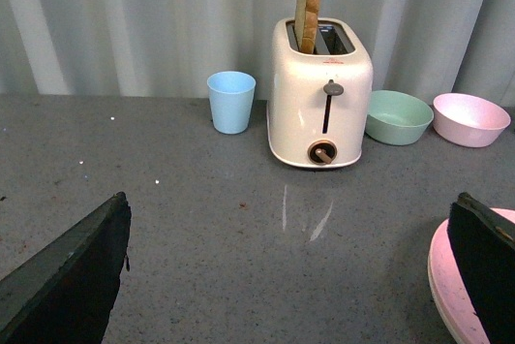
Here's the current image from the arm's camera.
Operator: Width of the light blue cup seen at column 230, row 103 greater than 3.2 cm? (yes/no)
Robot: yes
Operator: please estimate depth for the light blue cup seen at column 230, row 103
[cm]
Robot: approx. 61 cm
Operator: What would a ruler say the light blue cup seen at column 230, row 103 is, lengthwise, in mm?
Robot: approx. 106 mm
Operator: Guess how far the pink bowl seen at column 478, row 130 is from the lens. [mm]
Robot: approx. 607 mm
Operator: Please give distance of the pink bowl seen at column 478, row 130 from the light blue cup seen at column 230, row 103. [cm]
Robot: approx. 39 cm
